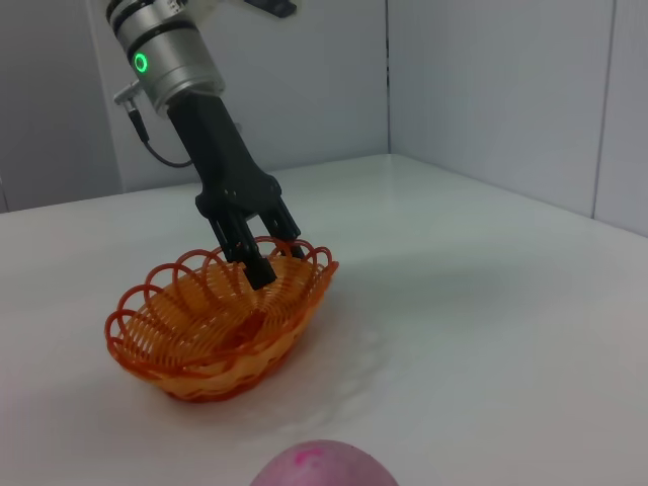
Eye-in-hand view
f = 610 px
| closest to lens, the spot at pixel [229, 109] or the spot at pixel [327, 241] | The spot at pixel [327, 241] |
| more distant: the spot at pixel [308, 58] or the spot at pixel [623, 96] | The spot at pixel [308, 58] |
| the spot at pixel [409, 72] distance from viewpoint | 32.7 inches |
